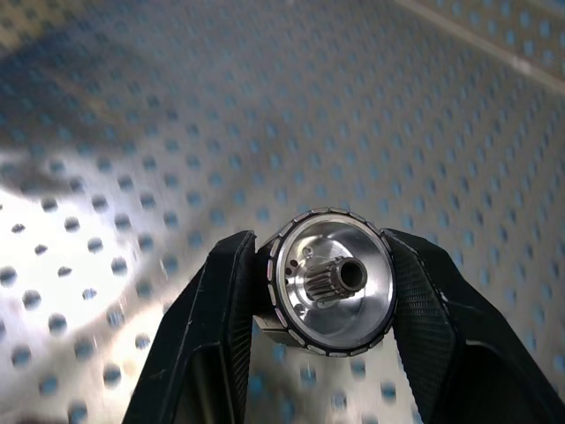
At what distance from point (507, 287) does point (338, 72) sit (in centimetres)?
16.6

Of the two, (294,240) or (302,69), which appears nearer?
(294,240)

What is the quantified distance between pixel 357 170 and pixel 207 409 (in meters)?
0.16

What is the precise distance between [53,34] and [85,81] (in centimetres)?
4.6

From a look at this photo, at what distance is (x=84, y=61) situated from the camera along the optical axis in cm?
20.7

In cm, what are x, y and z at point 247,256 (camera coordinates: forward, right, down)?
(9.0, -0.7, 1.1)

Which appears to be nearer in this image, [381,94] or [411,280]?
[411,280]

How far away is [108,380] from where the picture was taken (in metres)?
0.13

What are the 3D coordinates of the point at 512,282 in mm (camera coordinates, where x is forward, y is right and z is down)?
(182, 124, 36)

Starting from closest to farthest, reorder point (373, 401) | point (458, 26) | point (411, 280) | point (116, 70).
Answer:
point (411, 280)
point (373, 401)
point (116, 70)
point (458, 26)

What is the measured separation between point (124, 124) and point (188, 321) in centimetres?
15.7

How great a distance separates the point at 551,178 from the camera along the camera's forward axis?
0.22m

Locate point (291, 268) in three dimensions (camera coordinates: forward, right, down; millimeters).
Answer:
(93, 4, 15)

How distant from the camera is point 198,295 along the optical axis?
7.1 cm

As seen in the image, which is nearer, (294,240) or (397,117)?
(294,240)

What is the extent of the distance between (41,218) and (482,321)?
0.572ft

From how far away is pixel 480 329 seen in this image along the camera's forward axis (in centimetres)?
6.1

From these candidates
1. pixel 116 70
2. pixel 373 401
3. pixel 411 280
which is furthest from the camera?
pixel 116 70

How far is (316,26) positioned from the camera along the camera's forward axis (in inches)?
10.17

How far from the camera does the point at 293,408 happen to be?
0.456 ft

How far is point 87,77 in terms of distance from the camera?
0.661 ft

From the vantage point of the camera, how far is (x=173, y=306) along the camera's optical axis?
0.228 feet

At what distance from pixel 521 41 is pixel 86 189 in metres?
0.31
